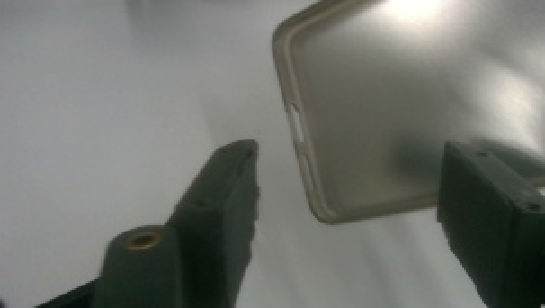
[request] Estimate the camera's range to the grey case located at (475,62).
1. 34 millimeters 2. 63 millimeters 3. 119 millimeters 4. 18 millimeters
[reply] 3
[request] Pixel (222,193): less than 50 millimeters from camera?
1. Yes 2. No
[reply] 2
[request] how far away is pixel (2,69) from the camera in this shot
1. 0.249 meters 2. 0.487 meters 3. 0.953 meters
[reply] 1
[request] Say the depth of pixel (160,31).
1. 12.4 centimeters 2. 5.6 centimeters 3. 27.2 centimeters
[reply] 3
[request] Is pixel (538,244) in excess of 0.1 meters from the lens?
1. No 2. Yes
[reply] 1
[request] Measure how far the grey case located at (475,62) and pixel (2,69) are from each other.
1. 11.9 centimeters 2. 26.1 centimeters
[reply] 2
